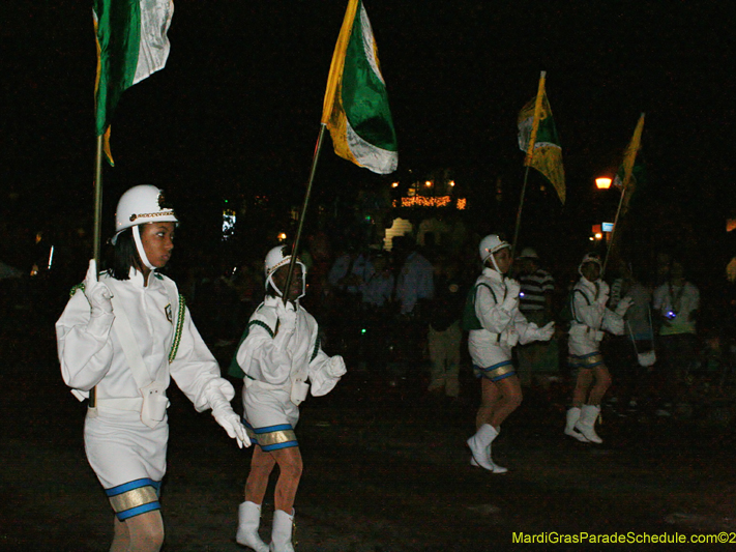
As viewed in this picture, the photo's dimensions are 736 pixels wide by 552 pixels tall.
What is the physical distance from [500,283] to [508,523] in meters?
2.44

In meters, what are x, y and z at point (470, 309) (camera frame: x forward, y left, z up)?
(7.86, -0.92, -0.30)

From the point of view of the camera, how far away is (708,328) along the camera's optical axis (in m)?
13.7

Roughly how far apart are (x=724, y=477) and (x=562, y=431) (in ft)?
7.44

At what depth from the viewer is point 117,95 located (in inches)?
158

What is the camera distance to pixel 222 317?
15582 mm

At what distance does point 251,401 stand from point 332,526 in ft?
4.14

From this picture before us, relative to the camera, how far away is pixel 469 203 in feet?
81.4

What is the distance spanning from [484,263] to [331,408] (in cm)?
369

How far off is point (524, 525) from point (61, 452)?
439 centimetres

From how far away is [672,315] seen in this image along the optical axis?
11964 millimetres

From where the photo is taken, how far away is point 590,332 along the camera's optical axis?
909 centimetres

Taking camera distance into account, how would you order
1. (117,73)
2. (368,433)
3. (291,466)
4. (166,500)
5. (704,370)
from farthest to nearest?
(704,370) > (368,433) > (166,500) > (291,466) > (117,73)

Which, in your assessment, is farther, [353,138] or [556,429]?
[556,429]

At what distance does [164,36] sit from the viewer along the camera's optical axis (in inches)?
165

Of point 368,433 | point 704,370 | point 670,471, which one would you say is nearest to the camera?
point 670,471

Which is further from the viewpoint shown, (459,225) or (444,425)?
(459,225)

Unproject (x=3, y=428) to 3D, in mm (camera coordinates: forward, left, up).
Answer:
(9053, 3815, -1594)

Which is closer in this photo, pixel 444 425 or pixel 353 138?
pixel 353 138

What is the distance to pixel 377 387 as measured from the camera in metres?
12.6

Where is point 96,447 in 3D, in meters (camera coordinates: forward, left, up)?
(3.71, 1.16, -0.74)

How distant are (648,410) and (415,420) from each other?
319 cm

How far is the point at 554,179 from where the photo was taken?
918cm
